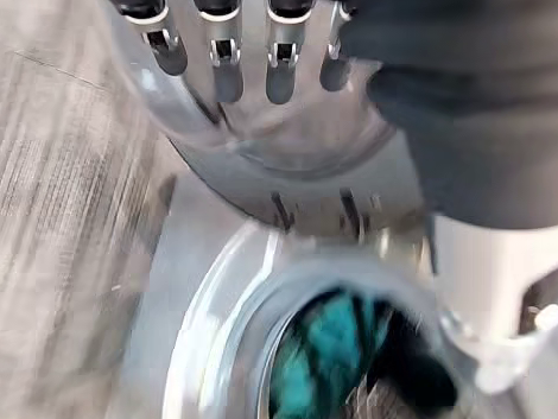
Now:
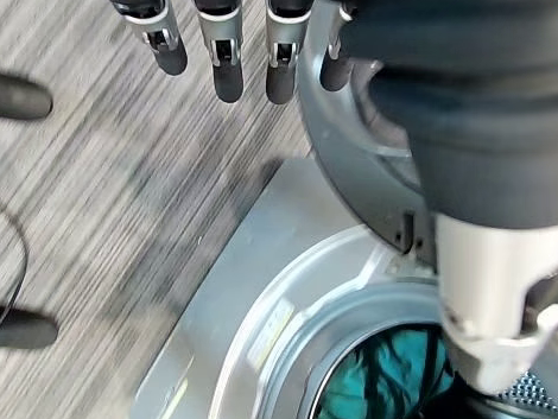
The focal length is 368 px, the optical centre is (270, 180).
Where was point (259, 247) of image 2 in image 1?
[175, 272]
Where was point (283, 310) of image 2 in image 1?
[209, 326]
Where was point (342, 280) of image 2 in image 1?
[252, 275]
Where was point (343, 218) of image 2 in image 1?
[234, 218]
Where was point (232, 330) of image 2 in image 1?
[167, 365]
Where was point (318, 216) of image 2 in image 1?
[218, 223]
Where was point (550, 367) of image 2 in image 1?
[421, 289]
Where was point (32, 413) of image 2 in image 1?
out of view
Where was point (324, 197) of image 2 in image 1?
[220, 203]
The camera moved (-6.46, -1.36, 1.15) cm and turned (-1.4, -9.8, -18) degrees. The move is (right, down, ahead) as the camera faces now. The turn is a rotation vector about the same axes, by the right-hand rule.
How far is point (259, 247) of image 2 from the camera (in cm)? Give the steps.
Match in image 1: (175, 272)
Lens distortion: small
With the camera's turn undone = (175, 272) rotated by (1.4, 9.8, 18) degrees = (218, 237)
Disparity in x = 218 − 259 = -41 px
Pixels from centre = 218 − 270 = -52 px
Depth = (focal length × move right − pixels from centre × move ahead) / disparity = (368 × (-6.46) − (-52) × 1.15) / (-41) = (-2377.28 − (-59.8)) / (-41) = -2317.48 / (-41) = 56.5 cm
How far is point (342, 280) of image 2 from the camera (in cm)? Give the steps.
Match in image 1: (252, 275)
Lens distortion: small
With the camera's turn undone = (252, 275) rotated by (1.4, 9.8, 18) degrees = (287, 265)
Disparity in x = 287 − 342 = -55 px
Pixels from centre = 287 − 270 = 17 px
Depth = (focal length × move right − pixels from centre × move ahead) / disparity = (368 × (-6.46) − 17 × 1.15) / (-55) = (-2377.28 − 19.55) / (-55) = -2396.83 / (-55) = 43.6 cm
